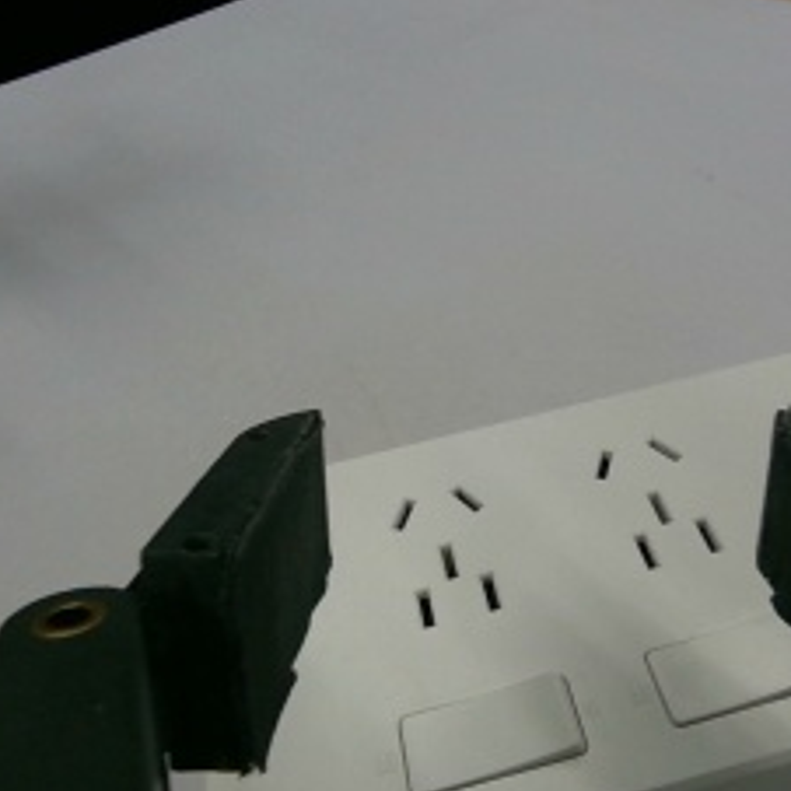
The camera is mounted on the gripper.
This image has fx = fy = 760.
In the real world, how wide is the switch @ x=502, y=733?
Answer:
0.013 meters
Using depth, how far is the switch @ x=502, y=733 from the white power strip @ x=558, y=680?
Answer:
0.013 meters
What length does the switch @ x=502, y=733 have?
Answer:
0.028 meters
